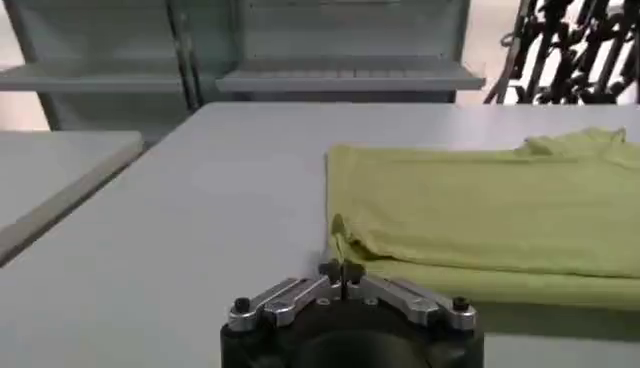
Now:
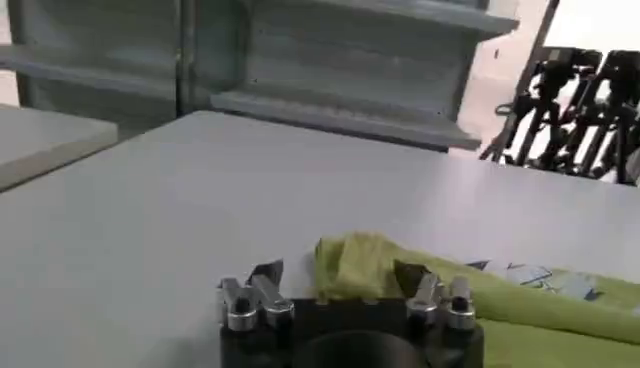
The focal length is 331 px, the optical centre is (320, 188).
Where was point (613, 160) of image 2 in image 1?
[632, 73]
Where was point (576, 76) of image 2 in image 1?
out of view
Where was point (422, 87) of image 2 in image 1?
[422, 31]
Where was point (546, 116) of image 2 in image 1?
[554, 39]
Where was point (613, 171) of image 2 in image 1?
[634, 84]
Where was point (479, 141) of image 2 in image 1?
[485, 79]
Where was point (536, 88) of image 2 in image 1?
[541, 11]
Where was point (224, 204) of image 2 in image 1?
[246, 190]
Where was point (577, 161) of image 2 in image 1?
[592, 80]
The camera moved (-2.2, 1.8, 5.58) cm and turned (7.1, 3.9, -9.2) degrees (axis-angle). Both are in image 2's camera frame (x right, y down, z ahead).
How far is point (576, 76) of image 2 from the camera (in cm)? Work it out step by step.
Match in image 1: out of view, so can't triangulate
Estimated depth ≈ 108.0 cm
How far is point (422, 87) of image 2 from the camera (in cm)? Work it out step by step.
Match in image 1: (422, 31)
Lens distortion: small
Without the rotation = (422, 31) rotated by (-7.1, -3.9, 9.2) degrees = (413, 96)
Disparity in x = 413 - 422 = -9 px, too small to triangulate
Estimated depth ≈ 136.3 cm
